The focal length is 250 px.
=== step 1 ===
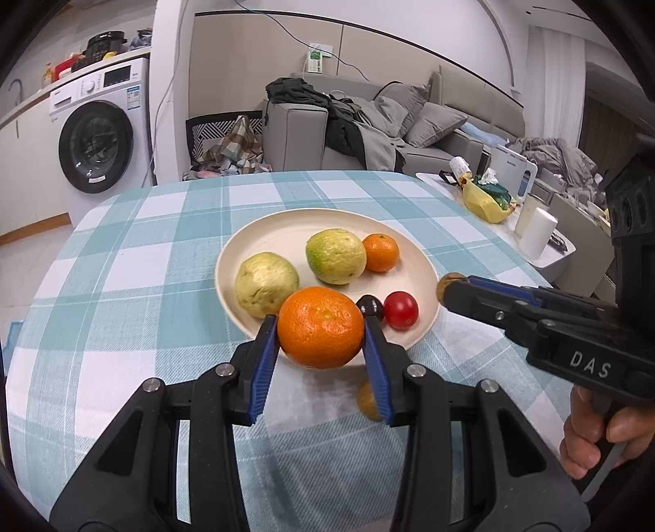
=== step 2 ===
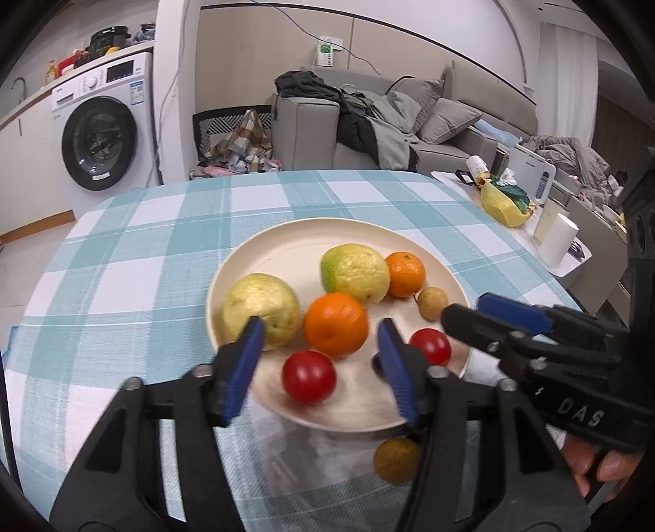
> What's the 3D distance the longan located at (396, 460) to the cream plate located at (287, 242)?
About 19.8 cm, straight-line.
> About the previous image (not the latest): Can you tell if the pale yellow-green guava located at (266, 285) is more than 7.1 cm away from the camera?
yes
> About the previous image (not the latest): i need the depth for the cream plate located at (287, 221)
It's roughly 27.8 cm from the lens.
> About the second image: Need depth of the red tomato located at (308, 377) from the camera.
Roughly 11.9 cm.
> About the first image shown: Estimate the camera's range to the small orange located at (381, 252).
The small orange located at (381, 252) sits about 23.0 cm away.
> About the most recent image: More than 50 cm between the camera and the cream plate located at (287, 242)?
no
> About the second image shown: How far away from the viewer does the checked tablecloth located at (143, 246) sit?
Somewhere near 23.2 cm.
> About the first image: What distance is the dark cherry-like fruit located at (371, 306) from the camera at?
Its depth is about 18.0 cm.
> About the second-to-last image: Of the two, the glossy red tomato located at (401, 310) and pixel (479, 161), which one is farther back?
The more distant is pixel (479, 161).
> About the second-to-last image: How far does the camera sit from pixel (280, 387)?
The camera is 14.9 cm from pixel (280, 387).
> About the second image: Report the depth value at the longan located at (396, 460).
Close to 8.8 cm.
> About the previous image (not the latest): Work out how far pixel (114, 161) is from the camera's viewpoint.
Looks like 81.6 cm.
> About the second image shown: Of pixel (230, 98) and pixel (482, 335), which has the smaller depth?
Pixel (482, 335), by the look of it.
